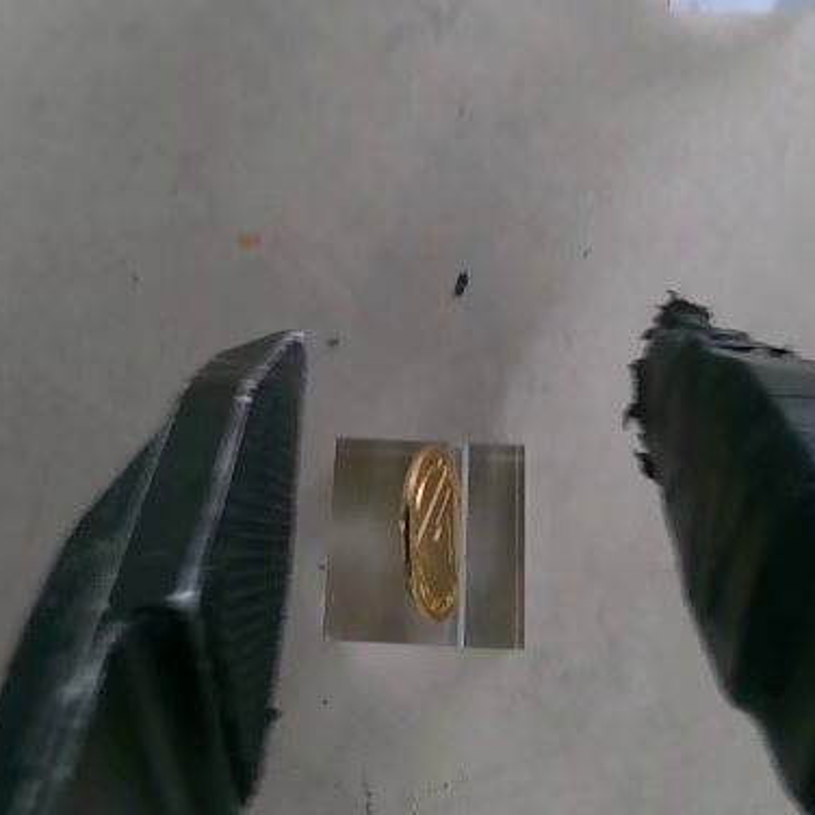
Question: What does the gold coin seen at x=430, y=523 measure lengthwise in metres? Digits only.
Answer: 0.023

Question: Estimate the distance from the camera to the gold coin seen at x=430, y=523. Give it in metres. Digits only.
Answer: 0.117

